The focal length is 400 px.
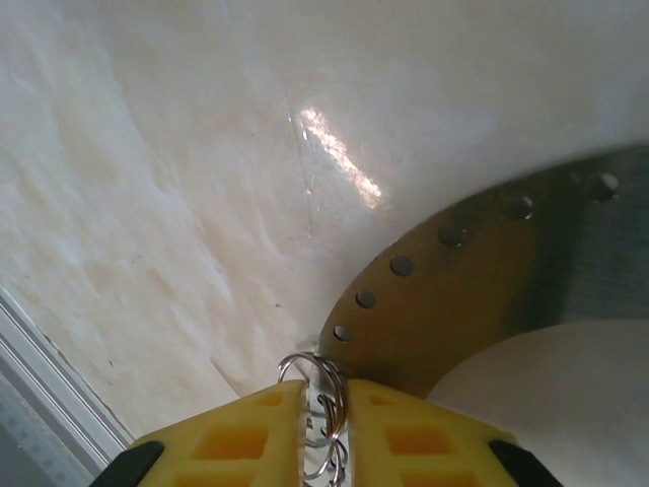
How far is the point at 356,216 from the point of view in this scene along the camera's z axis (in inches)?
3.23

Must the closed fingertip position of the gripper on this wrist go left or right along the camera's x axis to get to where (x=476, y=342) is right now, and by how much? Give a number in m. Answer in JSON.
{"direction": "right", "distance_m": 0.030}

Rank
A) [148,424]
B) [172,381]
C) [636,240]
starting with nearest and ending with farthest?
[636,240] < [172,381] < [148,424]

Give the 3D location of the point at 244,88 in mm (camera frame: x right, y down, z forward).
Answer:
(-16, -32, 81)

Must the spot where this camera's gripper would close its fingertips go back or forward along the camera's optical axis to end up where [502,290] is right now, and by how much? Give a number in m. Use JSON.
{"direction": "back", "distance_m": 0.019}

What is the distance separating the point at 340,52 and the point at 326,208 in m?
0.030

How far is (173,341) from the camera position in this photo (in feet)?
0.425

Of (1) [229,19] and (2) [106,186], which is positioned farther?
(2) [106,186]

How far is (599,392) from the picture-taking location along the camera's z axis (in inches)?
2.95

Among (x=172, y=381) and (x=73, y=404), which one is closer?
(x=172, y=381)

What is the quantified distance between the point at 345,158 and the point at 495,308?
0.134 ft

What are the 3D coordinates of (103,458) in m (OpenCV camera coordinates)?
(-0.114, 0.108, 0.203)

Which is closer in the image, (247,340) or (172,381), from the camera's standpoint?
(247,340)

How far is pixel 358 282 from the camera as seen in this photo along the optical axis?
8.7 centimetres

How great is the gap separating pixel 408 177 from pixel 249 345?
6.8cm

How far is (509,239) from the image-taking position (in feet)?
0.229

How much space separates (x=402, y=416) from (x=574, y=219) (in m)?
0.045

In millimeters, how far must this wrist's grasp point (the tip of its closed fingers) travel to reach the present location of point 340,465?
35

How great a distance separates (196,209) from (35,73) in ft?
0.192

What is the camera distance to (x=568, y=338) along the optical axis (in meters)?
0.073

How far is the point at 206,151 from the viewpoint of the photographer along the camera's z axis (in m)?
0.092

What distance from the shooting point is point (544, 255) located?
0.225ft

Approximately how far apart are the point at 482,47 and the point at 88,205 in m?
0.114

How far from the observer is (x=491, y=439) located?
64 mm

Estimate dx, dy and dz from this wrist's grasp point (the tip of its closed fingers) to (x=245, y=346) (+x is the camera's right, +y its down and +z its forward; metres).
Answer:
(-0.023, -0.007, 0.021)

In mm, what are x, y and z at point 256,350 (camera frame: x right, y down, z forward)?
(-19, 29, 113)

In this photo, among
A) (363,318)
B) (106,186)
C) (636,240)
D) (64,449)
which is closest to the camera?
(636,240)
